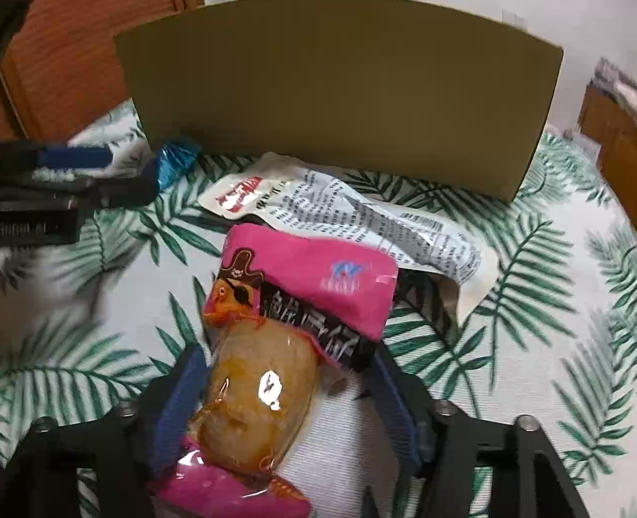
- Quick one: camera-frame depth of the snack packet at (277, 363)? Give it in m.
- 0.093 m.
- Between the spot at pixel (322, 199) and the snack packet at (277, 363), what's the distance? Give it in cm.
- 9.9 cm.
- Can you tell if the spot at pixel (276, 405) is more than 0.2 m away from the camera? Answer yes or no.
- No.
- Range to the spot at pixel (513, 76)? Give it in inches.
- 5.0 in.
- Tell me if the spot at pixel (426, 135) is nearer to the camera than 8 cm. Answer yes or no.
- No.
